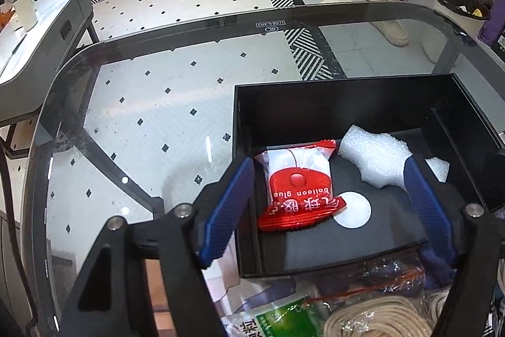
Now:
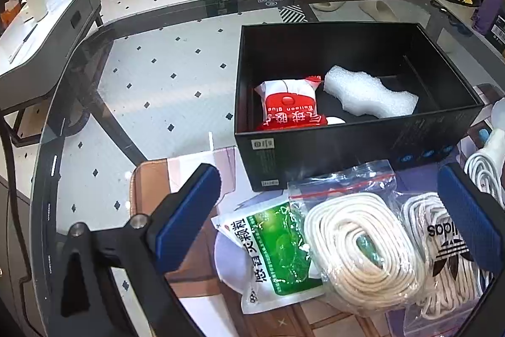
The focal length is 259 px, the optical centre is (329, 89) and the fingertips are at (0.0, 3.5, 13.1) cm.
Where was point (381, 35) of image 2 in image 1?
[407, 88]
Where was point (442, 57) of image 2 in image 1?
[478, 116]
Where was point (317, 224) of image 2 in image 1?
[339, 332]
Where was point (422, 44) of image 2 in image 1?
[456, 98]
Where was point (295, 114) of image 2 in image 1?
[308, 202]
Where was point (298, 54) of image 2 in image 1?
[308, 116]
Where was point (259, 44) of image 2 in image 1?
[259, 105]
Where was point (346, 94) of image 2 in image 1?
[367, 164]
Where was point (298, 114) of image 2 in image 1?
[312, 202]
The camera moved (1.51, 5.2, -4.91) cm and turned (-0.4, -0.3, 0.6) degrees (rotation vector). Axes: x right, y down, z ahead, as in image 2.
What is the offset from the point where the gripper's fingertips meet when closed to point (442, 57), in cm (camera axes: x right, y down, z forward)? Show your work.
Match in image 1: (478, 116)
Lens distortion: too large to triangulate
Depth: about 21.5 cm
Right of the camera: about 10.0 cm
Down from the camera: about -2.8 cm
From the fingertips = (right, down, depth) - fingertips = (10.0, -2.8, 21.5) - (0.0, 3.5, 13.1) = (10.0, -6.3, 8.4) cm
Would closing now pinch that exact spot? no
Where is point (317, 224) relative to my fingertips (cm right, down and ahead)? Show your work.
Match in image 1: (339, 332)
Lens distortion: too large to triangulate
Depth: about 14.8 cm
Right of the camera: about -0.8 cm
Down from the camera: about 8.5 cm
From the fingertips = (right, down, depth) - fingertips = (-0.8, 8.5, 14.8) - (0.0, 3.5, 13.1) = (-0.8, 5.0, 1.7) cm
Would closing now pinch that exact spot? no
